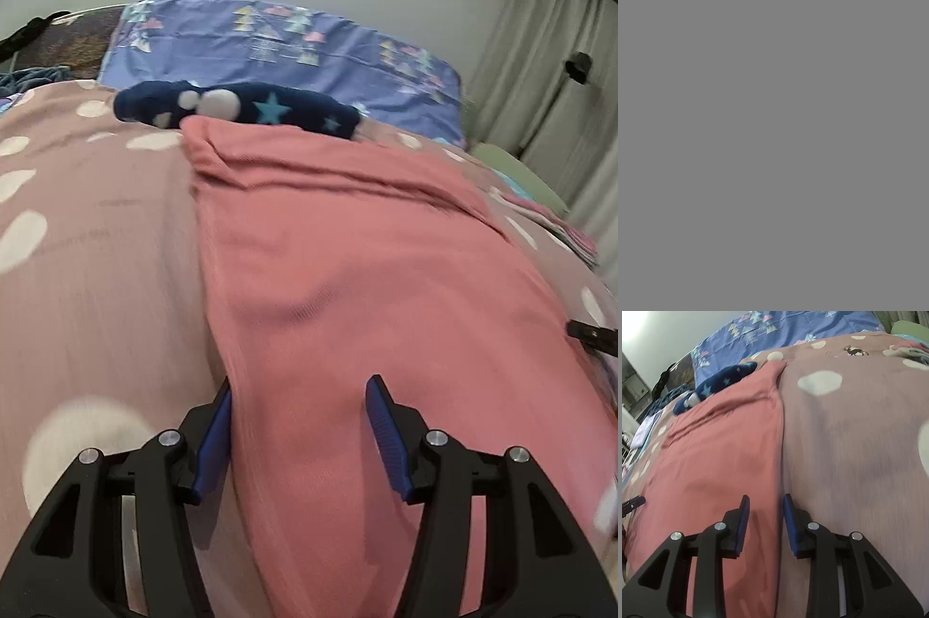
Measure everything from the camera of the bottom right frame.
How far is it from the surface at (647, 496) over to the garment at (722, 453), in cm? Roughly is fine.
25 cm
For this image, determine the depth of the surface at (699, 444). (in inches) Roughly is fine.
9 in
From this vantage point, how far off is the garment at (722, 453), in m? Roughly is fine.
0.19 m
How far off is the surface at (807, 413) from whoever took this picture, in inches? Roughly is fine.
6 in
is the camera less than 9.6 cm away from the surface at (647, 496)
no
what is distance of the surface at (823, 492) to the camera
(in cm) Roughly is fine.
10 cm
